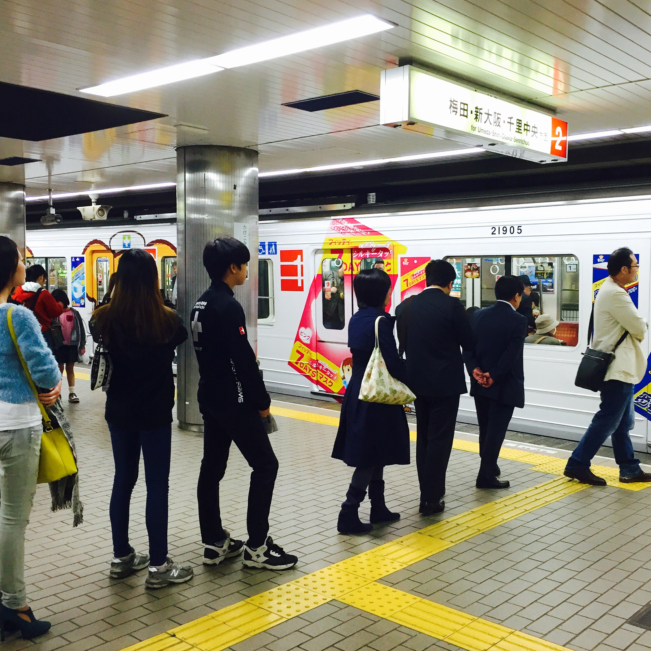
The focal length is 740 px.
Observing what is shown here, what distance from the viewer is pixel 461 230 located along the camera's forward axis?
8.44m

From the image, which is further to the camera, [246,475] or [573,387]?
[573,387]

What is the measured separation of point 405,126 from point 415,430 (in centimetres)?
405

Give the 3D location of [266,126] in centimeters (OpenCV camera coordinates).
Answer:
(-55, -186, 692)

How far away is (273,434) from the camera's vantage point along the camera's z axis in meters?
7.95

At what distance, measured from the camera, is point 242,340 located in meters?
3.98

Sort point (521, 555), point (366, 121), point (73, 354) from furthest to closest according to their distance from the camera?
point (73, 354) > point (366, 121) > point (521, 555)

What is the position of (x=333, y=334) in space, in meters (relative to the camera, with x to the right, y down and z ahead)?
(0.11, 0.12, 9.93)

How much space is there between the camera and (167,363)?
395cm

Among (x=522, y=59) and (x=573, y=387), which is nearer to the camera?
(x=522, y=59)

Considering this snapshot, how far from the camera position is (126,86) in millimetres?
5531

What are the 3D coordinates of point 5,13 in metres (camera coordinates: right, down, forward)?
(-1.72, -1.67, 3.97)

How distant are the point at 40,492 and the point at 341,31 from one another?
14.2ft

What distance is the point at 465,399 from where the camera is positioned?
8.65 metres

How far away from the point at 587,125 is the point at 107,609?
5839 millimetres

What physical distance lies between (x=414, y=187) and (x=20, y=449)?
8924 mm

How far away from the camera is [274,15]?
13.2 ft

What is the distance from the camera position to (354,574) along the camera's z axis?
13.6 ft

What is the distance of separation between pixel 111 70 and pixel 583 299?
5.01 metres

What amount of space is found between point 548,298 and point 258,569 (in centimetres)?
481

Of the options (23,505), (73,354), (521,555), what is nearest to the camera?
(23,505)

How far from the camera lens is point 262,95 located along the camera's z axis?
19.1 ft

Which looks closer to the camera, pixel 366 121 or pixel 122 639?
pixel 122 639
